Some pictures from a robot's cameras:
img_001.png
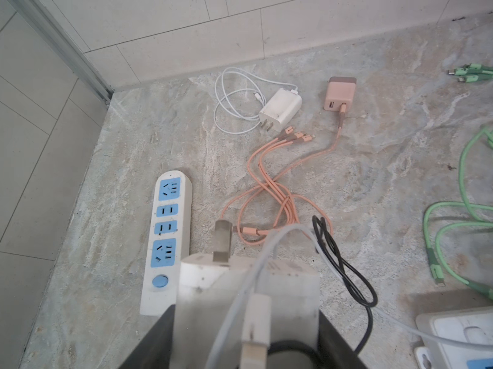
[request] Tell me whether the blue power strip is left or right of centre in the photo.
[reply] left
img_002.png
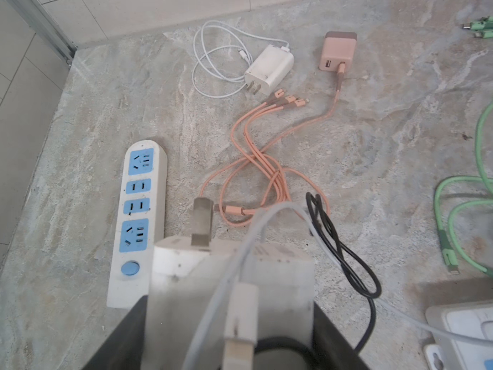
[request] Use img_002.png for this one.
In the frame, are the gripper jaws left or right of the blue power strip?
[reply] right
